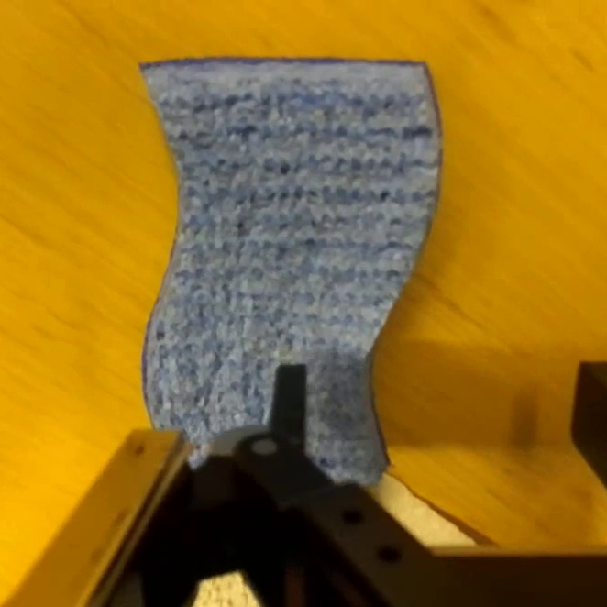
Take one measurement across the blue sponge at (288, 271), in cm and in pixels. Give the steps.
Actual size: about 6.1 cm
Edges: (167, 271), (410, 271)
Apparent size = 410 - 167 = 243 px
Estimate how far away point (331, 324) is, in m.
0.17
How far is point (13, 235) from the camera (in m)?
0.18
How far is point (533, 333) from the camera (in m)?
0.20
